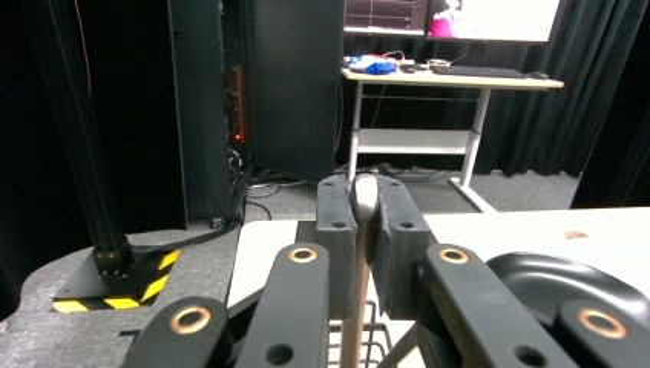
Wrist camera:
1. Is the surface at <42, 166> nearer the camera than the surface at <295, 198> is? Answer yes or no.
yes
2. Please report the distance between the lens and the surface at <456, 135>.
1.96 metres
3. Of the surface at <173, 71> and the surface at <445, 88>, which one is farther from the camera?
the surface at <445, 88>
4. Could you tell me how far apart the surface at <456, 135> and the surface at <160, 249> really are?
1.67 metres
